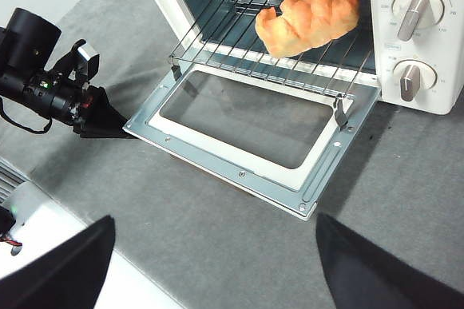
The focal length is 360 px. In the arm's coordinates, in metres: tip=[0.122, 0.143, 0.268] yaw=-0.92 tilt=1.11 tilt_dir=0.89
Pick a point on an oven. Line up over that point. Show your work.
Oven: pixel (432, 60)
Spot straight below the gripper: below the picture
Error right in the picture ≈ 0.132 m
Error up in the picture ≈ 0.192 m
Picture right, in the arm's axes = (cos(yaw), sin(yaw)) = (cos(-0.92), sin(-0.92)) = (0.606, -0.796)
Picture up, in the arm's axes = (-sin(yaw), cos(yaw)) = (0.796, 0.606)
Move = error right × picture right + error up × picture up = 0.132 × (0.606, -0.796) + 0.192 × (0.796, 0.606) = (0.233, 0.011) m
Goal = tip + move = (0.122, 0.143) + (0.233, 0.011) = (0.355, 0.154) m
Distance to move = √(0.233² + 0.011²) = 0.233 m
Already lined up (within 0.02 m)? 0.233 ≥ 0.02, so no
